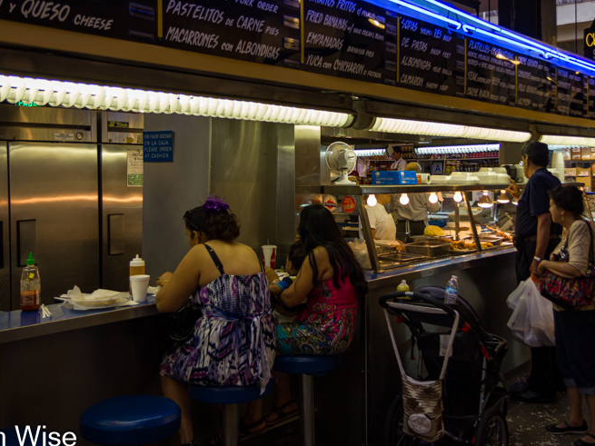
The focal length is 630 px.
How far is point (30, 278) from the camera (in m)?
3.36
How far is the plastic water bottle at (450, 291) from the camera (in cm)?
390.6
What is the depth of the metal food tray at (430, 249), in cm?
550.8
